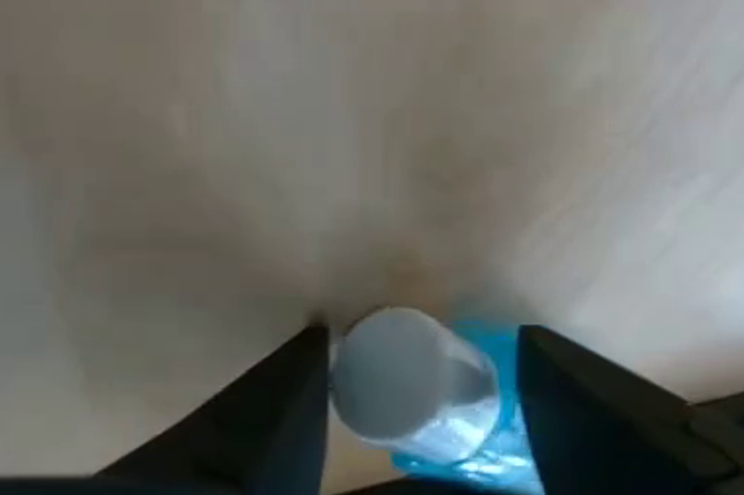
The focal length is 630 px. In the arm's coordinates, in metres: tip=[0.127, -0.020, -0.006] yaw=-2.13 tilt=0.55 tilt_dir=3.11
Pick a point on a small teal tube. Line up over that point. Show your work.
Small teal tube: pixel (461, 445)
Spot straight below the gripper: (422, 348)
Gap right in the picture ≈ 0.000 m
Gap up in the picture ≈ -0.004 m
Picture right, in the arm's axes = (cos(yaw), sin(yaw)) = (cos(-2.13), sin(-2.13)) = (-0.531, -0.848)
Picture up, in the arm's axes = (-sin(yaw), cos(yaw)) = (0.848, -0.531)
Move = gap right × picture right + gap up × picture up = 0.000 × (-0.531, -0.848) + (-0.004) × (0.848, -0.531) = (-0.003, 0.002) m
Target = tip + move = (0.127, -0.020) + (-0.003, 0.002) = (0.124, -0.018) m
Distance to move = √((-0.003)² + 0.002²) = 0.004 m
Lined up before the move (within 0.02 m)? 0.004 < 0.02, so yes
